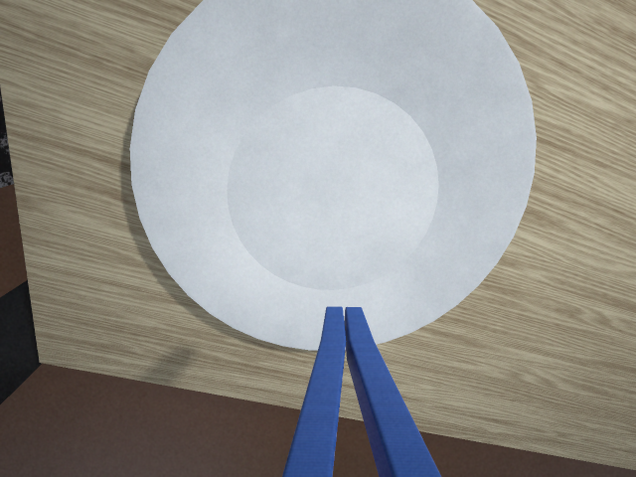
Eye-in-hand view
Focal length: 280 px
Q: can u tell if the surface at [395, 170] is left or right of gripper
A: right
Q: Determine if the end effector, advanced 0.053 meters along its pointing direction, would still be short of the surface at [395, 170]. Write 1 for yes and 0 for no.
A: 1
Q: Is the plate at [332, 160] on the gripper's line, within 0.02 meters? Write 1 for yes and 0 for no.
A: 0
